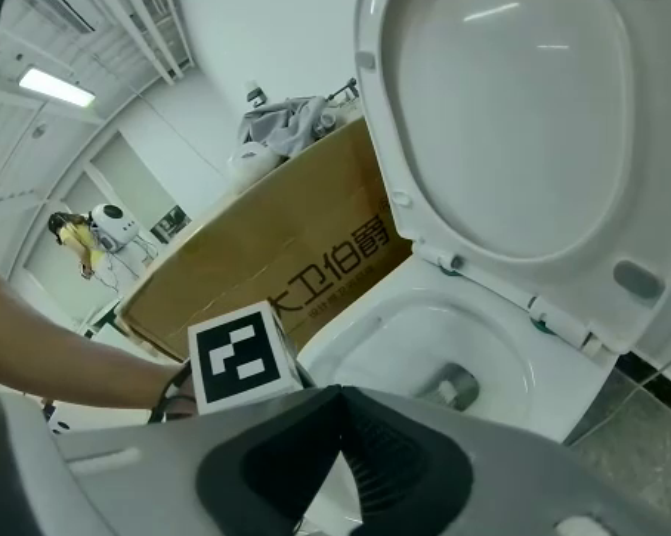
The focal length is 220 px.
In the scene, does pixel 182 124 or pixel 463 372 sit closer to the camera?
pixel 463 372

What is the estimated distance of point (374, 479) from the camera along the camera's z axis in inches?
2.84

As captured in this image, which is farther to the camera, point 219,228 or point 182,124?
point 182,124

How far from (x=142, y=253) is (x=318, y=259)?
12.392ft

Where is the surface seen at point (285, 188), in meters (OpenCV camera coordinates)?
(-0.087, -0.141, 0.383)

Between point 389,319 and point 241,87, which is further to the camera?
point 241,87

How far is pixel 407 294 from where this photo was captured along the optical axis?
0.38 m

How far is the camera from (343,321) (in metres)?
0.39

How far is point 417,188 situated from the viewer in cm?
28.4

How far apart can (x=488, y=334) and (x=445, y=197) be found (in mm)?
217

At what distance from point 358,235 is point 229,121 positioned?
3270mm

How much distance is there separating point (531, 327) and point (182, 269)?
21.14 inches

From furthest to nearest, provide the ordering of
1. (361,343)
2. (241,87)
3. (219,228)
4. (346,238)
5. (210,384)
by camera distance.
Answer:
(241,87)
(346,238)
(361,343)
(219,228)
(210,384)

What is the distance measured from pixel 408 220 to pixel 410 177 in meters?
0.09

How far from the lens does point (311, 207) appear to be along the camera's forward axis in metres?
0.41

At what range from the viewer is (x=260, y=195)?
0.37m

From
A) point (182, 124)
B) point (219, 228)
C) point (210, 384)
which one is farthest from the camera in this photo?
point (182, 124)

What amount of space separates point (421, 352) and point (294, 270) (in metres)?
0.30

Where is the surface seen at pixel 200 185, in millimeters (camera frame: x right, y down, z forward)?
(-1944, -1209, 2896)

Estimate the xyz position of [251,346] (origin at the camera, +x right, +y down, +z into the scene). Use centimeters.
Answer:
(-5.5, 5.1, 13.8)

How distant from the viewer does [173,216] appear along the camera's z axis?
3049 mm

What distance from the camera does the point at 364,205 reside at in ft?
1.49

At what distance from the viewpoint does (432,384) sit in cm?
40.5
